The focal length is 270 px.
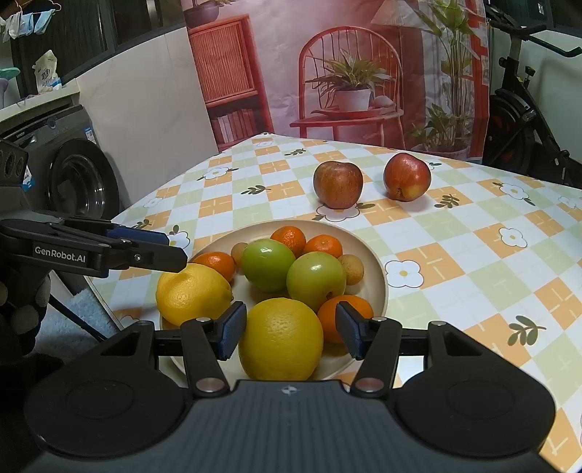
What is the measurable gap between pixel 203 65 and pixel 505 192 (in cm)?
91.6

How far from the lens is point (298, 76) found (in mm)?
825

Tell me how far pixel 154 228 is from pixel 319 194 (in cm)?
26.3

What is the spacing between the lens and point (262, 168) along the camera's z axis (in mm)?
516

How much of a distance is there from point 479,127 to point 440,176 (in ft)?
3.216

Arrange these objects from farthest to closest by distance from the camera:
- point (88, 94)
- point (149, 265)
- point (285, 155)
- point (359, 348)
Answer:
point (88, 94), point (285, 155), point (149, 265), point (359, 348)

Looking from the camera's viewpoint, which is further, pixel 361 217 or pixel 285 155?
pixel 285 155

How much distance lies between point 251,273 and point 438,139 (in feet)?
3.782

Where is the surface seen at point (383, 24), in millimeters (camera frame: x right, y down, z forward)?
(347, -789, 719)

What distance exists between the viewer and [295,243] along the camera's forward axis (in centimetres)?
26.1

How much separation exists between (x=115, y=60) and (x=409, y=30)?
1.290 m

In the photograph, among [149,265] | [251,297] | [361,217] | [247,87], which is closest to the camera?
[149,265]

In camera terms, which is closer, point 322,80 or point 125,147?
point 322,80

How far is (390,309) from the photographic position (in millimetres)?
215

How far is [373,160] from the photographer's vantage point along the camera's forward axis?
1.561ft

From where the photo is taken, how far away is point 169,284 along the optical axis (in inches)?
7.98

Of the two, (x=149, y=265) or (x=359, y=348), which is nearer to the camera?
(x=359, y=348)

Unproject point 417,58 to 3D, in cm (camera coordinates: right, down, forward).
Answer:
(50.2, -71.3, 80.1)

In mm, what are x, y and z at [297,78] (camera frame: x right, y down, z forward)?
(28, -562, 830)

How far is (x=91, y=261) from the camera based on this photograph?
0.128 metres

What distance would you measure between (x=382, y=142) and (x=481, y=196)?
2.488 ft

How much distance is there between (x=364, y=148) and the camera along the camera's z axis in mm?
533

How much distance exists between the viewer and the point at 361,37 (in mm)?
749
